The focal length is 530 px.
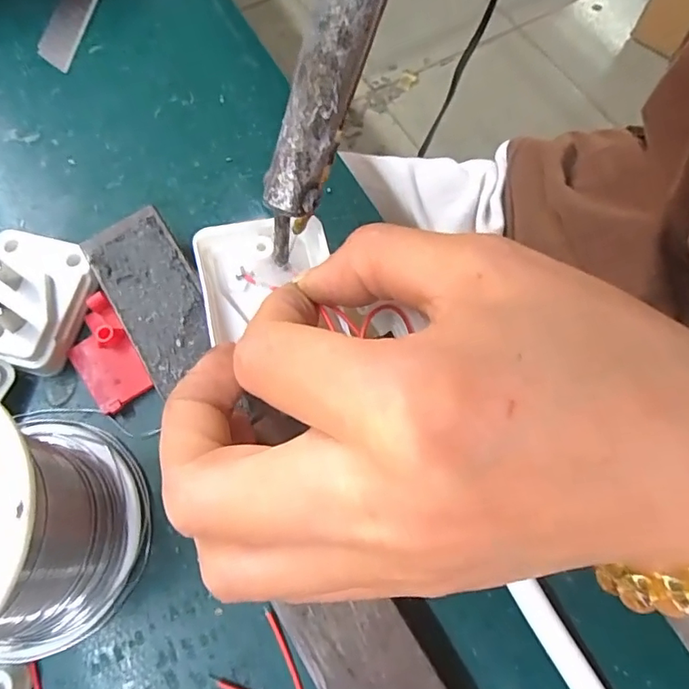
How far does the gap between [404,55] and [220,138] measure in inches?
43.73

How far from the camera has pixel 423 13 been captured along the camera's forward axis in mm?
1238

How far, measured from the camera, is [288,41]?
110.5 centimetres

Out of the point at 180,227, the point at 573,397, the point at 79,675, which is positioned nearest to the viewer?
the point at 573,397

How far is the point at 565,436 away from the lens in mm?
92

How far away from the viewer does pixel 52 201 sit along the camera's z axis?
20.0 centimetres

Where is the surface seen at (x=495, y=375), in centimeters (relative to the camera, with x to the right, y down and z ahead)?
(2.5, 0.5, 9.0)

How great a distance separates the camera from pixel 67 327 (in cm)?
17.4

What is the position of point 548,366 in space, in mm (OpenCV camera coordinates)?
(35, 4, 93)

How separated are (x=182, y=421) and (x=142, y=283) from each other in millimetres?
66

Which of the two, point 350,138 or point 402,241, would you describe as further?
point 350,138

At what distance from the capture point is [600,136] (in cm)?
37.6

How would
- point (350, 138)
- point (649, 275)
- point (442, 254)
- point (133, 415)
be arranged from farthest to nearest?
point (350, 138) → point (649, 275) → point (133, 415) → point (442, 254)

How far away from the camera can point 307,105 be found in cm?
11.8

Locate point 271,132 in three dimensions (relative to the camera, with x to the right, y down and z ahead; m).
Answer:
(-0.030, -0.087, 0.213)

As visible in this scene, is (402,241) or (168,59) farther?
(168,59)

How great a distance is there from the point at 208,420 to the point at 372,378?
47mm

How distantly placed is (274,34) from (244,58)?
1069mm

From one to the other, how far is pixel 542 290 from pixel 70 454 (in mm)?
146

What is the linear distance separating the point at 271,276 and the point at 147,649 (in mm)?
113

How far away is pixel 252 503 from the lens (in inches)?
3.97

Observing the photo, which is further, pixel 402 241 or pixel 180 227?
pixel 180 227

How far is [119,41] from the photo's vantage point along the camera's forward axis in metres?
0.228
